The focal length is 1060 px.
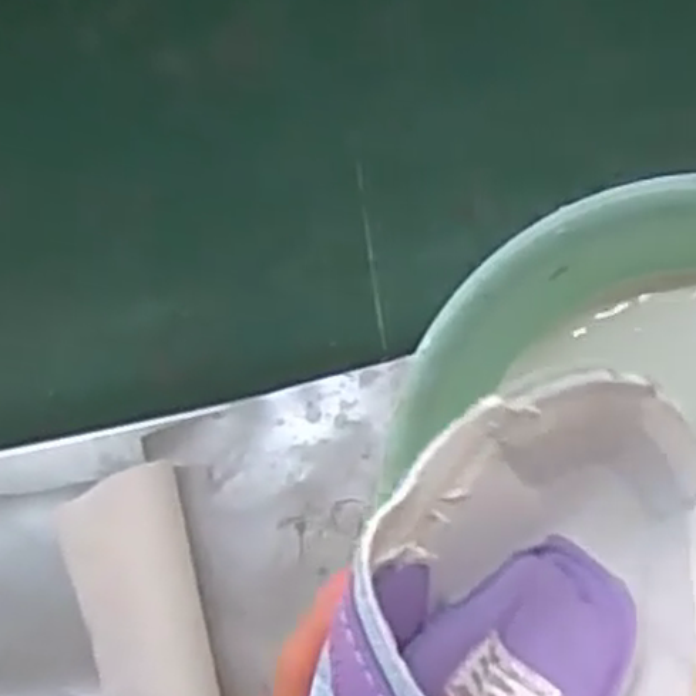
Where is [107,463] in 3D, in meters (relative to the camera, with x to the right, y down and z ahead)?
(-0.147, 0.074, 0.698)

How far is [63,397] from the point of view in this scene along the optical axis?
2.360 ft

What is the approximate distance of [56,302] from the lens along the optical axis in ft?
2.42

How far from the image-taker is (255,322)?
70.1cm

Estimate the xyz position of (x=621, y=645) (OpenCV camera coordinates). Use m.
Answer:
(0.085, 0.093, 0.318)

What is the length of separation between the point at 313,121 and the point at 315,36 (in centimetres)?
5.6

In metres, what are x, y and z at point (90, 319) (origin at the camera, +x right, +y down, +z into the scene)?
(-0.160, -0.017, 0.721)

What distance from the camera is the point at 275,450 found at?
659 mm

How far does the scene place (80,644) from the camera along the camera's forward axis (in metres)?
0.68

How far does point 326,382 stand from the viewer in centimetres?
66.0

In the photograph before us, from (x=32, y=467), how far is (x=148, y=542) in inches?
4.14

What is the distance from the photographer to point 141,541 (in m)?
0.66

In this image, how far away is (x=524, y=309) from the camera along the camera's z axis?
534mm

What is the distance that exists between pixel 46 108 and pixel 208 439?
9.70 inches

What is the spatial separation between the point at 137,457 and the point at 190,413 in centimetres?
4.2

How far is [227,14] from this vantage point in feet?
2.41

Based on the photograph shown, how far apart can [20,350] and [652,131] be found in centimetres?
43.4

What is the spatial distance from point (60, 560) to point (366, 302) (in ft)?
0.81
